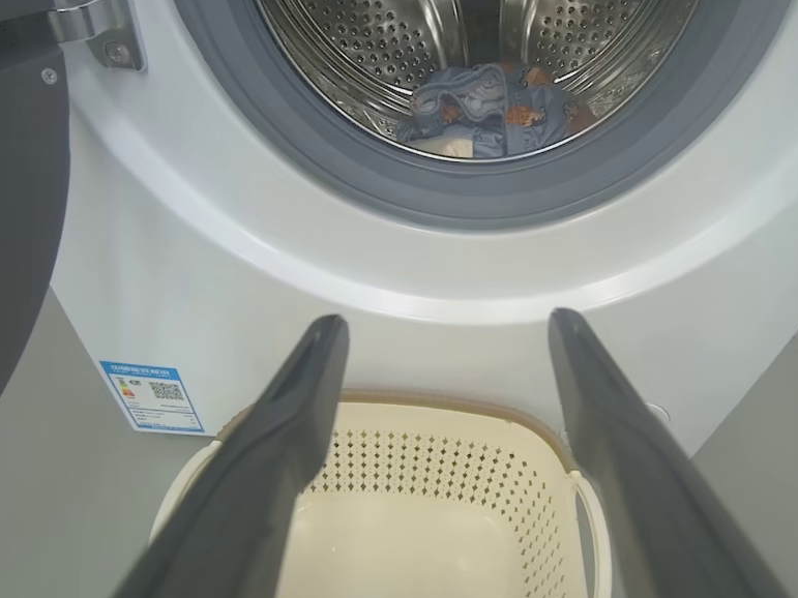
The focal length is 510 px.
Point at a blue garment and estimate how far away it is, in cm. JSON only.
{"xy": [497, 103], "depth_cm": 47.6}
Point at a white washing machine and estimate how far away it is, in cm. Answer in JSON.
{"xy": [764, 18], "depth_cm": 26.6}
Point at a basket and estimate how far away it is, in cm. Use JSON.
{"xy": [433, 533], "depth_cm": 46.7}
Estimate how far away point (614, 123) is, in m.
0.341
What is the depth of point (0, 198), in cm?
22.0
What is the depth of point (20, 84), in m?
0.215
